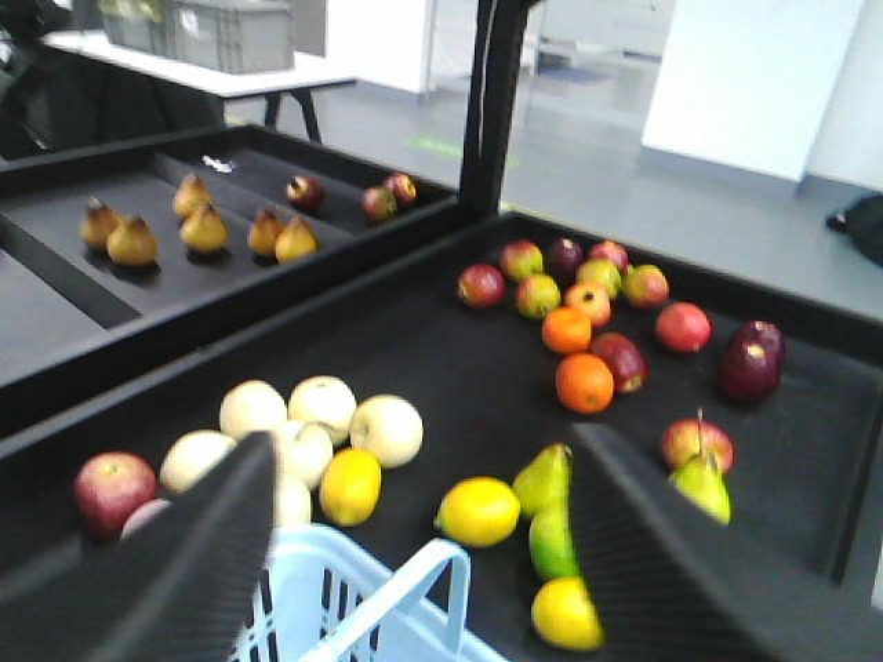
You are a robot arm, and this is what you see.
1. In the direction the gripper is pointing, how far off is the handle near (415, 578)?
183mm
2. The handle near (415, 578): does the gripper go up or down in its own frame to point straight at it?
down
